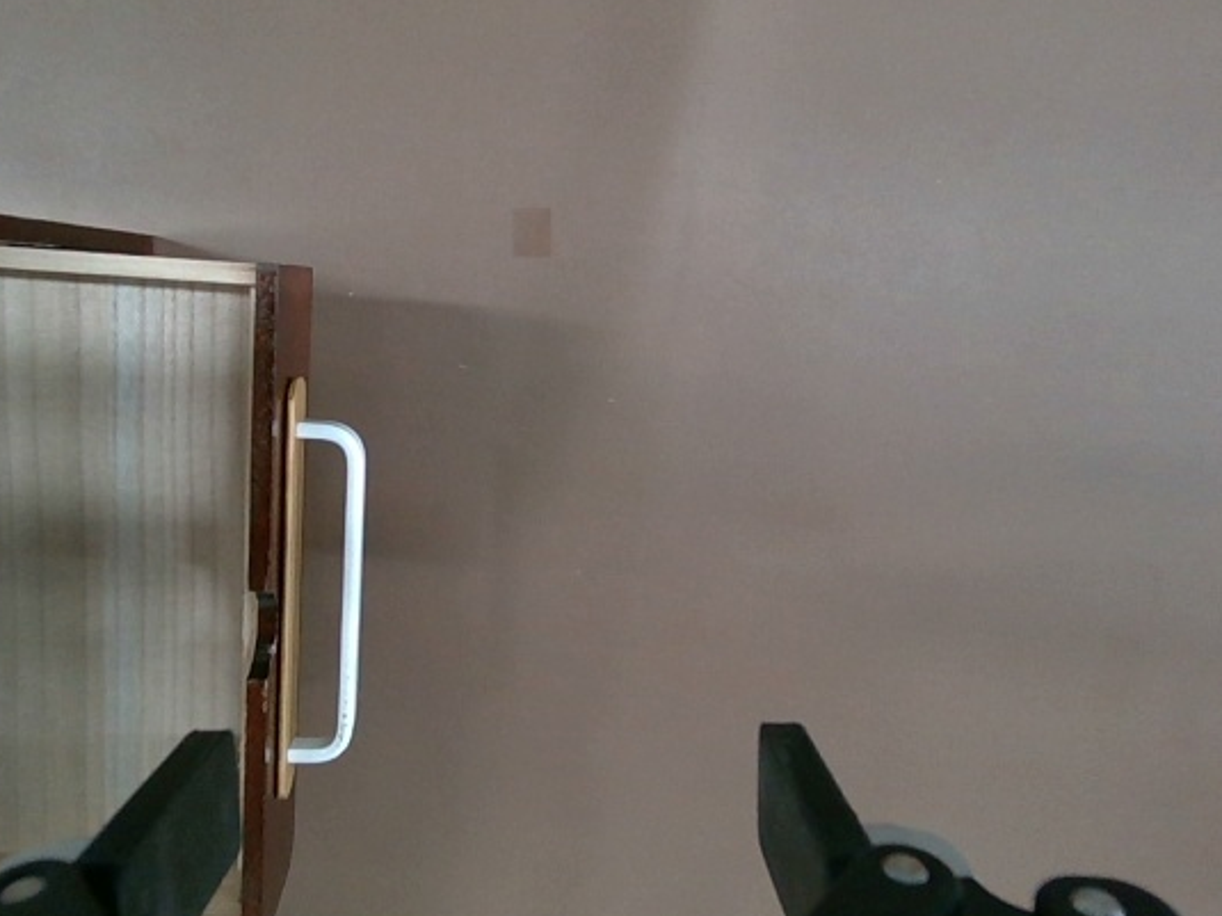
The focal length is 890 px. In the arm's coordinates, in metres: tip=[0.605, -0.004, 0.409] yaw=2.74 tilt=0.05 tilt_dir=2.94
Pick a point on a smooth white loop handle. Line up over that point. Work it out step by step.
Smooth white loop handle: pixel (309, 750)
Where the gripper would land: (502, 397)
Gap right in the image ≈ -0.096 m
Gap up in the image ≈ -0.150 m
Image right, in the arm's axes = (cos(yaw), sin(yaw)) = (cos(2.74), sin(2.74)) = (-0.920, 0.391)
Image up, in the arm's axes = (-sin(yaw), cos(yaw)) = (-0.391, -0.920)
Move = gap right * image right + gap up * image up = -0.096 * (-0.920, 0.391) + (-0.150) * (-0.391, -0.920) = (0.147, 0.100) m
New position = tip + move = (0.605, -0.004) + (0.147, 0.100) = (0.752, 0.096) m
Length of the move = sqrt(0.147^2 + 0.100^2) = 0.178 m
Lined up to begin with (within 0.02 m)? 0.178 >= 0.02, so no
